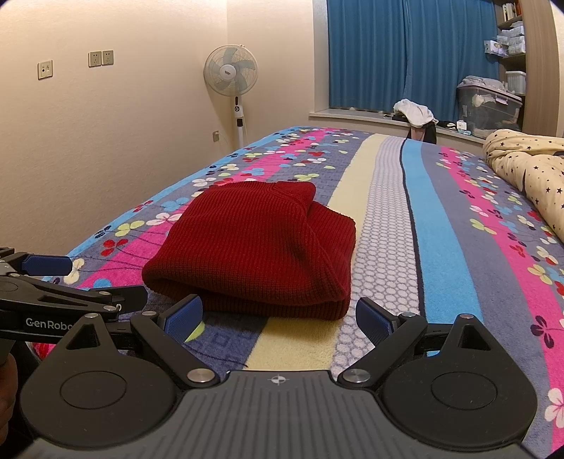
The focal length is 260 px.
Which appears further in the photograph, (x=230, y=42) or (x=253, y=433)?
(x=230, y=42)

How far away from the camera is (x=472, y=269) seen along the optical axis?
37.1cm

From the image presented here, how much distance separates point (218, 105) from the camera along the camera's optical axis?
6.610 feet

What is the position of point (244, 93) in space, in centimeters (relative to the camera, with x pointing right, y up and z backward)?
(-28.0, 112.5, -187.1)

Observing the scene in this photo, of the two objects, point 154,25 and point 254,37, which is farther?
point 254,37

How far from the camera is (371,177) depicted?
2.538 ft

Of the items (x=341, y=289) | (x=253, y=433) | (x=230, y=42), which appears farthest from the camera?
(x=230, y=42)

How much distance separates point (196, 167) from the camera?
6.540 ft

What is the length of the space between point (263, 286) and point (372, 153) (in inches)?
37.69

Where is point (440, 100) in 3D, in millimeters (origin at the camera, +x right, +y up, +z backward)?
(1582, 1332, -1988)

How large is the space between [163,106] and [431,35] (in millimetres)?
2517

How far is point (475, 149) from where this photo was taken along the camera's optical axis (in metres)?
1.607

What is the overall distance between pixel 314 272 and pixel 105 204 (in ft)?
4.733

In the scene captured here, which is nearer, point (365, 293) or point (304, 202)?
point (365, 293)

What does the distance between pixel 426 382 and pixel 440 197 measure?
75.6 centimetres

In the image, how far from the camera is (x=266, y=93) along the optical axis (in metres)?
2.021

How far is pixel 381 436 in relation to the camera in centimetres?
3.5

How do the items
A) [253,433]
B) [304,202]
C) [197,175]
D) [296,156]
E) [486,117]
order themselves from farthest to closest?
[486,117], [296,156], [197,175], [304,202], [253,433]

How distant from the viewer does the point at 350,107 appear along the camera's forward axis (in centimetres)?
243.0

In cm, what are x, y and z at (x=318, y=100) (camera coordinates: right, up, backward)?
(34.3, 119.8, -211.7)

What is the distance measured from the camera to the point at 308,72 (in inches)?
72.75

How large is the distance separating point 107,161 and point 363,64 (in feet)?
7.886

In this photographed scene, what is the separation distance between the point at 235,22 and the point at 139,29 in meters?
1.048
